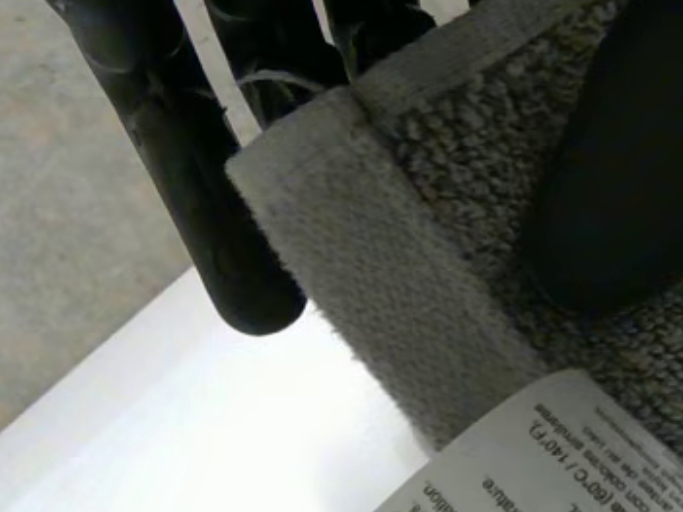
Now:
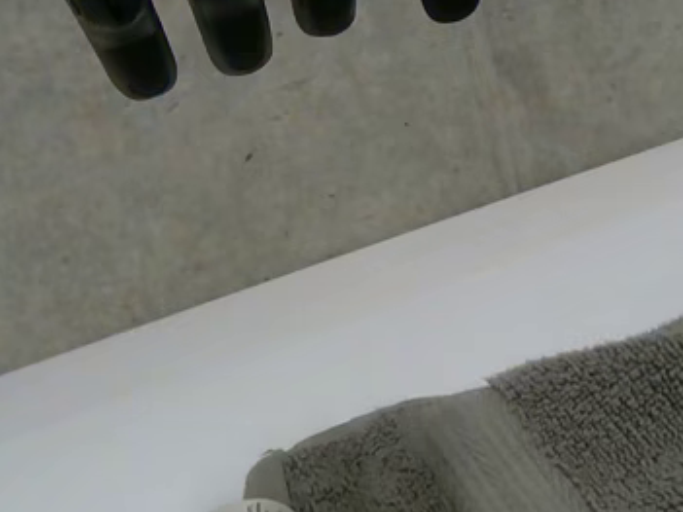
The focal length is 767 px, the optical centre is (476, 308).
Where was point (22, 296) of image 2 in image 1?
[37, 307]
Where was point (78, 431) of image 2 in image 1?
[156, 402]
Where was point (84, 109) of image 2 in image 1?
[14, 100]
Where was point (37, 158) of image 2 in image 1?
out of view
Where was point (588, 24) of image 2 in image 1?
out of view
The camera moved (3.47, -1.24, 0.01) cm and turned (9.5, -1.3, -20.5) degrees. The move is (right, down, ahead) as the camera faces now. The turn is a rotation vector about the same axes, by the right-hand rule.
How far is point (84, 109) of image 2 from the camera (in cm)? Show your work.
In image 1: (14, 100)
Lens distortion: small
Corrected for the turn = (14, 100) rotated by (-9.5, 1.3, 20.5) degrees = (131, 95)
Shift in x = 131 - 84 = 47 px
Pixels from centre = 131 - 476 = -345 px
Depth = (focal length * move right - pixels from centre * move ahead) / shift = (767 * 3.47 - (-345) * 0.01) / 47 = (2661.49 - (-3.45)) / 47 = 2664.94 / 47 = 56.7 cm
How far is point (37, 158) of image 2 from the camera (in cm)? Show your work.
In image 1: out of view, so can't triangulate
Depth: about 55.8 cm
